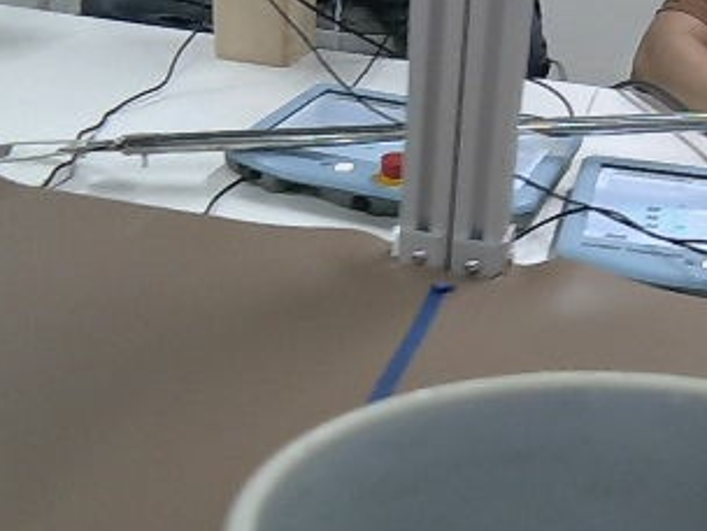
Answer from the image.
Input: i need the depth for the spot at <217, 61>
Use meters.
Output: approx. 1.314 meters
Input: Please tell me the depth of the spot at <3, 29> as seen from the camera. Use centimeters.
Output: approx. 140.5 centimeters
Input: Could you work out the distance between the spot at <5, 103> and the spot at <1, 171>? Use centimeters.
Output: approx. 18.6 centimeters
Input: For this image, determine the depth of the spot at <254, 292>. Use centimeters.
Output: approx. 62.6 centimeters
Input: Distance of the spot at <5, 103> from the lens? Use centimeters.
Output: approx. 117.0 centimeters
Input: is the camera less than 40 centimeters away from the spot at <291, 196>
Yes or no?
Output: no
